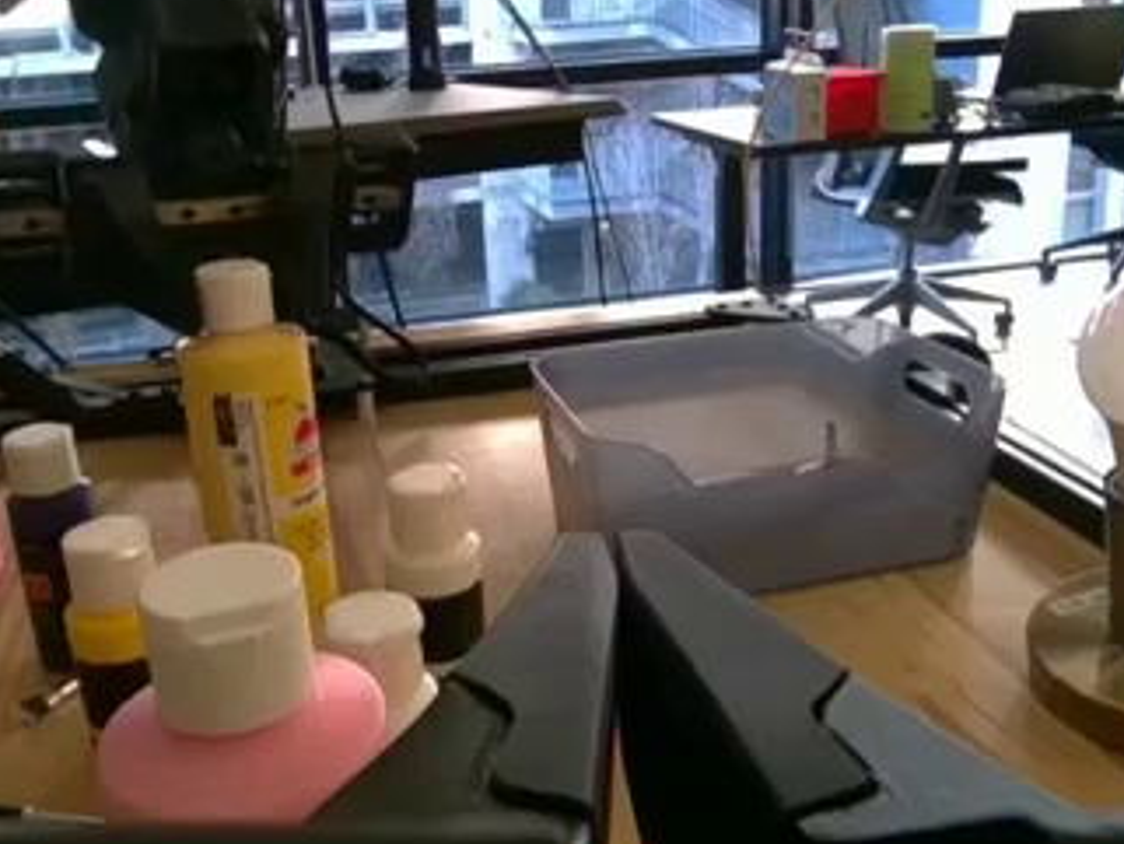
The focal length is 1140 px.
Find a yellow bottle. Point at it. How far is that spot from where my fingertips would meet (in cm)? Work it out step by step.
Where the fingertips would meet: at (634, 579), depth ≈ 10.9 cm
Yellow bottle: at (243, 362), depth ≈ 39.4 cm
Forward = object depth - fingertip depth = 39.4 - 10.9 = 28.5 cm
Right of the fingertips ≈ -10.8 cm
Down from the fingertips ≈ -2.6 cm
Distance = sqrt(forward^2 + right^2 + down^2) = sqrt(28.5^2 + (-10.8)^2 + (-2.6)^2) = 30.6 cm
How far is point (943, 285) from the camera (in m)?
3.432
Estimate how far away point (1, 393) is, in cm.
76.2
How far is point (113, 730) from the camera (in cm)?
19.5
